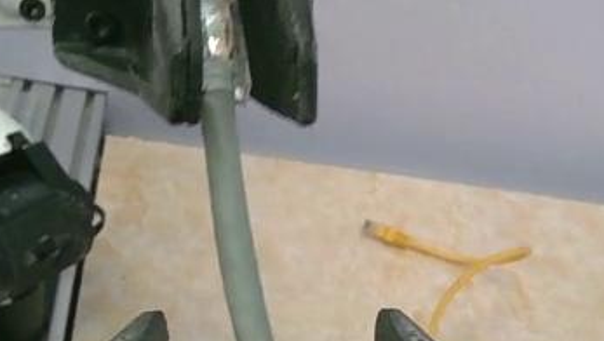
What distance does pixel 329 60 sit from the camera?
2.450ft

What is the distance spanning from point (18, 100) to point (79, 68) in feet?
1.901

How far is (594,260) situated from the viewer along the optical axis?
0.734 meters

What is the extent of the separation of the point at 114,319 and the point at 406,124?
0.394m

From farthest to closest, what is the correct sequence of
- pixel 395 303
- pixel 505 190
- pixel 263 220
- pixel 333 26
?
pixel 505 190
pixel 333 26
pixel 263 220
pixel 395 303

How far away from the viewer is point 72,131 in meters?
0.690

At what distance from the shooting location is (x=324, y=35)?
73.0 cm

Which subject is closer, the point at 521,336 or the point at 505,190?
the point at 521,336

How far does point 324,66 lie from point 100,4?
1.967 feet

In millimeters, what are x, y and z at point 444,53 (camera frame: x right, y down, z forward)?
(140, -114, 753)

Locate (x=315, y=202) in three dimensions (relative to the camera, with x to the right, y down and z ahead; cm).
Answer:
(1.3, 3.1, 69.8)

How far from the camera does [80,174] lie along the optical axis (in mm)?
645

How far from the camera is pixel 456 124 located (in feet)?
2.652

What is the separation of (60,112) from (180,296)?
0.797 ft

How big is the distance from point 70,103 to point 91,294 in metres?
0.239

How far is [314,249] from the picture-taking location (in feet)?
2.120

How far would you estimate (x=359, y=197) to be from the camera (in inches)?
28.36

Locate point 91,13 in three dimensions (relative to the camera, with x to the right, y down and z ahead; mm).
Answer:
(-44, -33, 159)

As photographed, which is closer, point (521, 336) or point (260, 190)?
point (521, 336)

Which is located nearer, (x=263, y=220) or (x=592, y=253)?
(x=263, y=220)

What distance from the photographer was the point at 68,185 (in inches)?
16.97

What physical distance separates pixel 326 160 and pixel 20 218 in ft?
1.499

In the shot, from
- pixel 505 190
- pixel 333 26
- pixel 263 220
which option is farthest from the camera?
pixel 505 190
